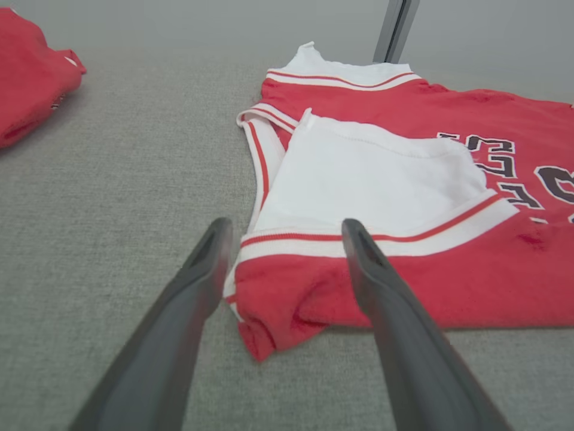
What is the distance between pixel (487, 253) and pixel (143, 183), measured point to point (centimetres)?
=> 20.2 centimetres
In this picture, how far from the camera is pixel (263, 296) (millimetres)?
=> 117 millimetres
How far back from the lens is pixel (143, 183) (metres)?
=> 0.182 metres
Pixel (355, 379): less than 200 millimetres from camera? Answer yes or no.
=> yes
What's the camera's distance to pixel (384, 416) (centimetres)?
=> 11.7 centimetres
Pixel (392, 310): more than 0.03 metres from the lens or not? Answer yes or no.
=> yes
